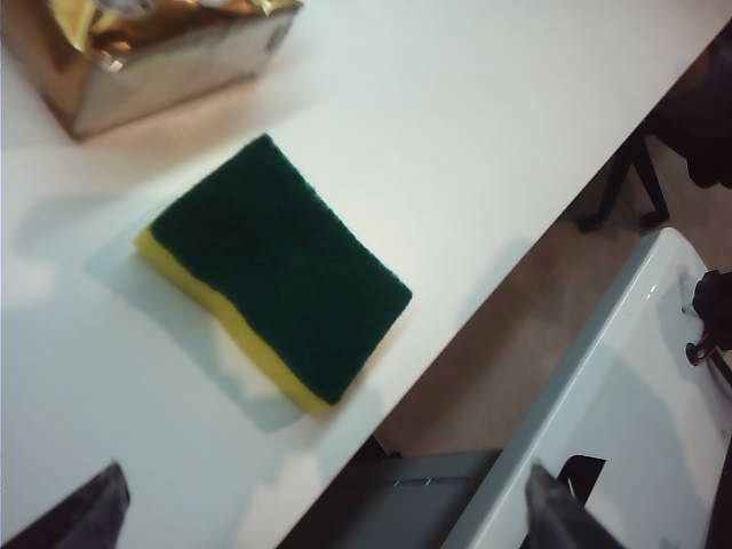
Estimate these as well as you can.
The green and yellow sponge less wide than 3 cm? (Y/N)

N

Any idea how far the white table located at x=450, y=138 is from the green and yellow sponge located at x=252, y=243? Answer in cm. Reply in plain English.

As the crow flies, the white table located at x=450, y=138 to the green and yellow sponge located at x=252, y=243 is 17.6 cm.

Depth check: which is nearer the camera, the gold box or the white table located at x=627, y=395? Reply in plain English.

Of the gold box and the white table located at x=627, y=395, the lower depth value goes to the gold box.

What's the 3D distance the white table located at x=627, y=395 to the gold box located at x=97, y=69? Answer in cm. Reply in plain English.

The distance from the white table located at x=627, y=395 to the gold box located at x=97, y=69 is 37.3 cm.

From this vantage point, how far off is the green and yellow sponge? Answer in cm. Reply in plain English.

From the lens, the green and yellow sponge is about 21.3 cm away.

